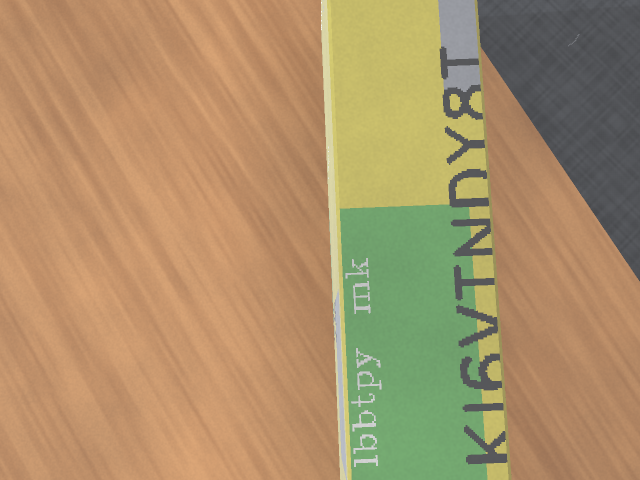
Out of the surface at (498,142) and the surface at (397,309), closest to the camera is the surface at (397,309).
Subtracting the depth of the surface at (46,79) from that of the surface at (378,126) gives -0.097 m.
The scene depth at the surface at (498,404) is 0.174 m.
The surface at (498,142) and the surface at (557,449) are 0.102 m apart.
